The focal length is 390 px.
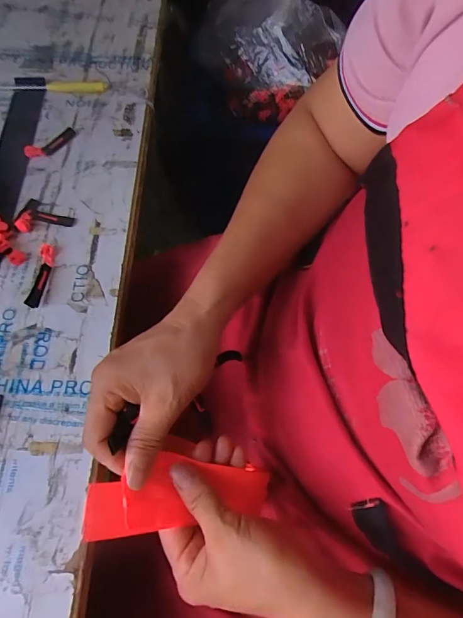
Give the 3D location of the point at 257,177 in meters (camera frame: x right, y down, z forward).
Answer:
(0.022, -0.111, 0.331)

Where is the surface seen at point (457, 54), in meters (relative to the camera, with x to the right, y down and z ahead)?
(0.097, -0.110, 0.169)

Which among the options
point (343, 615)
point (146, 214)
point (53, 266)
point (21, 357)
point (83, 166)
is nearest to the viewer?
point (343, 615)

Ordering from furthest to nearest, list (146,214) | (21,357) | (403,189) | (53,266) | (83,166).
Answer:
1. (146,214)
2. (83,166)
3. (53,266)
4. (21,357)
5. (403,189)

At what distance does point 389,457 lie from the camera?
24.2 centimetres

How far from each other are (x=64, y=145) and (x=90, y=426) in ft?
1.158

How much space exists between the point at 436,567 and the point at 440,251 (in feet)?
0.750

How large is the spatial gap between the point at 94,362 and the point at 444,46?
13.07 inches

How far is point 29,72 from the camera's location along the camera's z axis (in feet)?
1.693

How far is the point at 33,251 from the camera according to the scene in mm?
407

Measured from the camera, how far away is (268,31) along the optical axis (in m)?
0.649

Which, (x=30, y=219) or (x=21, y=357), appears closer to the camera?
(x=21, y=357)

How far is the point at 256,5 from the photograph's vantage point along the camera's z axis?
28.04 inches

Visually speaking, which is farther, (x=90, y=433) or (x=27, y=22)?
(x=27, y=22)

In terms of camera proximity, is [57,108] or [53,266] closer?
[53,266]

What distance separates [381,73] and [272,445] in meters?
0.287

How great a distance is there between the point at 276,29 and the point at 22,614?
2.606 feet

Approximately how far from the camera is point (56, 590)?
0.286m

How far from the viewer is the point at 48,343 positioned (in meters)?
0.366

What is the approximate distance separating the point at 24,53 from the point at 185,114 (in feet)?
0.860

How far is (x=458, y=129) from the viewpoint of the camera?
0.167m

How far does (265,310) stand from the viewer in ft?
1.245

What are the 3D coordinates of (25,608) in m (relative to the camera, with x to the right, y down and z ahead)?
(-0.147, 0.215, 0.281)
